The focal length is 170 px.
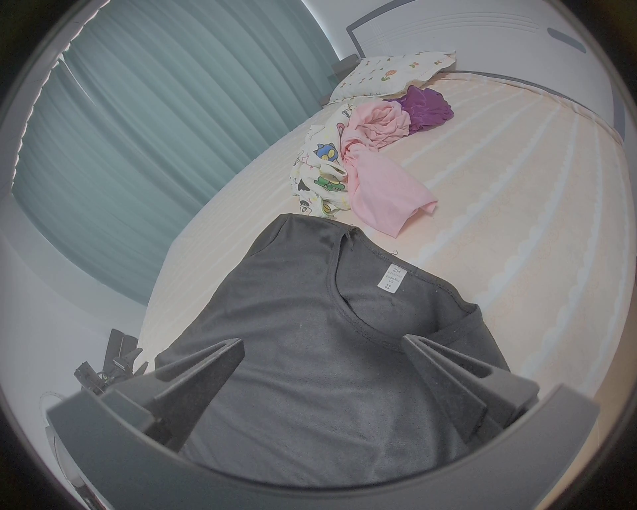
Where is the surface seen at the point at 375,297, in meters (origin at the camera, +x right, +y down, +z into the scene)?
(0.059, 0.044, 0.170)

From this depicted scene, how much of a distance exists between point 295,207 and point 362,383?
1.048ft

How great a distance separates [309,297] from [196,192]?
1560 mm

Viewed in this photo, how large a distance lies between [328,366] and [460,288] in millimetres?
151

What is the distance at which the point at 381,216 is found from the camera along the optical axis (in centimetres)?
20.4

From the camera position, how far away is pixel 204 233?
63.9 centimetres

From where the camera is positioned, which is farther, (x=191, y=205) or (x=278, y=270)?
(x=191, y=205)

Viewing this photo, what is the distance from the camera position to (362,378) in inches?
5.28

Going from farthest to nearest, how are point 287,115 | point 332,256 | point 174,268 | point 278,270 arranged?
point 287,115, point 174,268, point 278,270, point 332,256

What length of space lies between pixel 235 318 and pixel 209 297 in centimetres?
15.2

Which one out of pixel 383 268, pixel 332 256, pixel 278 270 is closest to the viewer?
pixel 383 268

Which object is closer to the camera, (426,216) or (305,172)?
(426,216)

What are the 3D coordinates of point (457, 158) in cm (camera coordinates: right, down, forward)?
(22.8, -15.9, 20.9)

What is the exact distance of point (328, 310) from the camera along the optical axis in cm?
18.8

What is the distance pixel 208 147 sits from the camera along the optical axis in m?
1.05

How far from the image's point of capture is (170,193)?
1.12 metres

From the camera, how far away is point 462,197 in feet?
0.58

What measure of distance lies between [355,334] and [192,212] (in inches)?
67.11

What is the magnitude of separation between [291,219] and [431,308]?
0.821 ft

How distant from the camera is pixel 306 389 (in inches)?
5.94

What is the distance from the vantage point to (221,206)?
0.72 meters

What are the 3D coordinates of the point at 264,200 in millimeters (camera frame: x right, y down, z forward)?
(-153, -155, 462)
